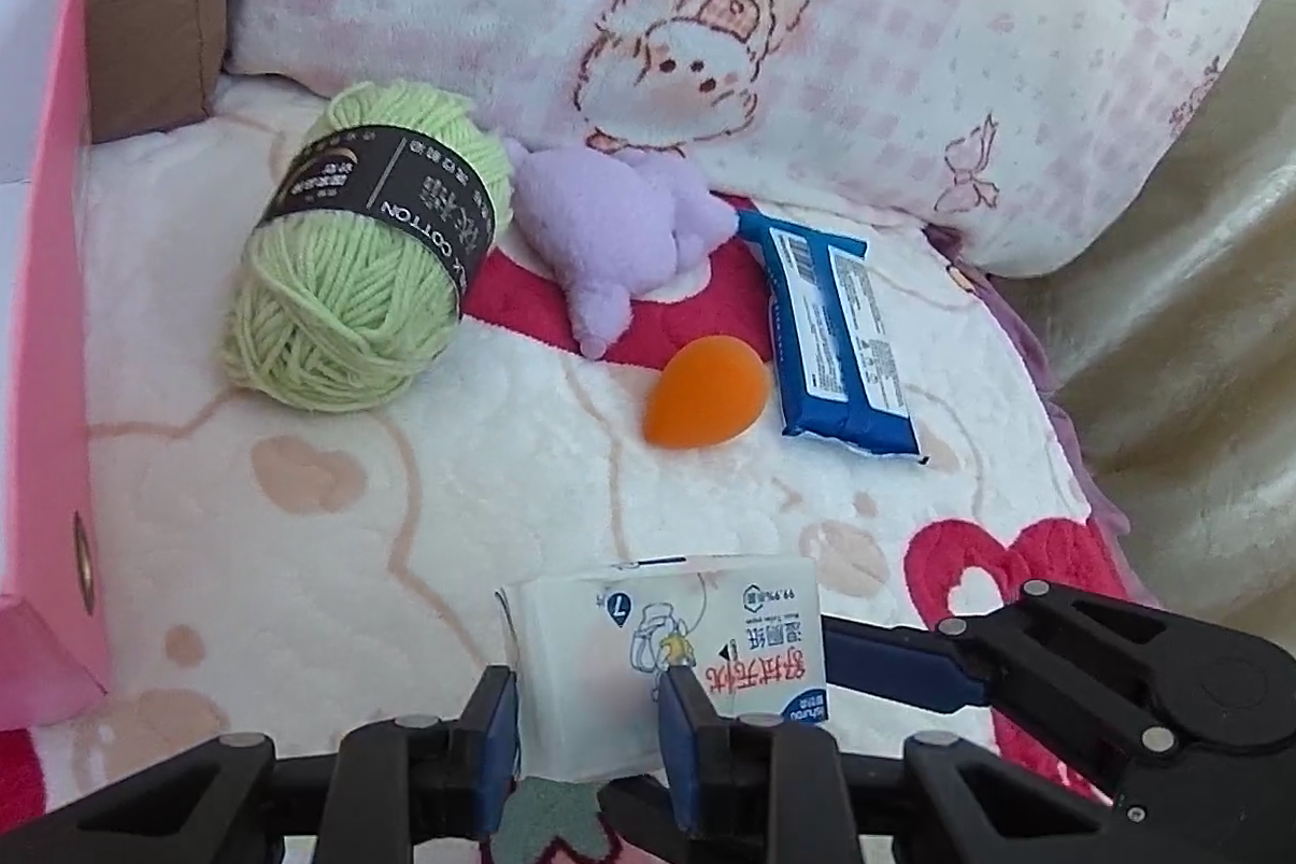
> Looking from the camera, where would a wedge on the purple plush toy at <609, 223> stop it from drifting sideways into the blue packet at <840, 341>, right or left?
right
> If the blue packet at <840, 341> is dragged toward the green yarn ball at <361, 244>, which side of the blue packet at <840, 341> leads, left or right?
left
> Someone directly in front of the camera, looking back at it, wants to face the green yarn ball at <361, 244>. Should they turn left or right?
right
